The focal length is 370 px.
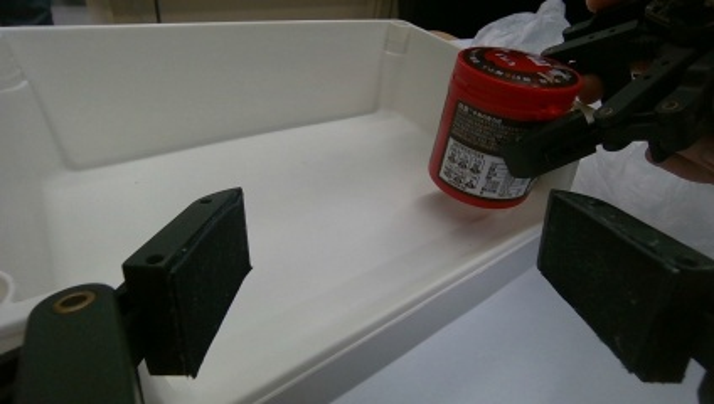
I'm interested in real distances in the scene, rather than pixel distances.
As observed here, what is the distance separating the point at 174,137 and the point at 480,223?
0.220 metres

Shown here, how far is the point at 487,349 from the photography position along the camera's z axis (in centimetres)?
18.0

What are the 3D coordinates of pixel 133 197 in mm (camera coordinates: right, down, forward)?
(-134, -3, 218)

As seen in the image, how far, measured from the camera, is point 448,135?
8.02 inches

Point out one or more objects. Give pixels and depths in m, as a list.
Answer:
- jar (497,127): 0.184 m

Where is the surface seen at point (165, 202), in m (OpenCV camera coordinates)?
(-0.115, 0.000, 0.219)

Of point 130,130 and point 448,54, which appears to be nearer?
point 130,130

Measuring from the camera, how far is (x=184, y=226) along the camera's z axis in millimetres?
82

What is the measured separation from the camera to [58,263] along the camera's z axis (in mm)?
172

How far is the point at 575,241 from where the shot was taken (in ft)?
0.274

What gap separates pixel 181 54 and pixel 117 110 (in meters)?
0.053

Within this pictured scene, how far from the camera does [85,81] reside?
0.210m

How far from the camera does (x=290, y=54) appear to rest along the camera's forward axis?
27.7 cm

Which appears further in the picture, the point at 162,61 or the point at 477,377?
the point at 162,61

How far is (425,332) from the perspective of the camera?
17.7 centimetres

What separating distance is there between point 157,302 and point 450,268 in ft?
0.569

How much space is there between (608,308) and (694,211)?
0.957ft

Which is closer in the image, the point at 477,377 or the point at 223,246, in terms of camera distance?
the point at 223,246
